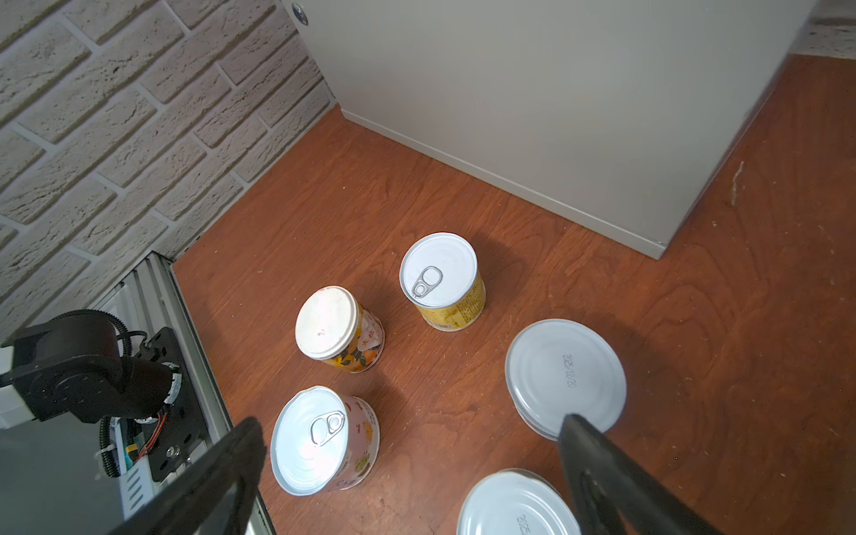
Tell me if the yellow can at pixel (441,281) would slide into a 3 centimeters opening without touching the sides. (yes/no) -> no
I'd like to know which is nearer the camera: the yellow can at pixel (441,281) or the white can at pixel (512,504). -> Weighing the yellow can at pixel (441,281) against the white can at pixel (512,504) for camera distance, the nearer is the white can.
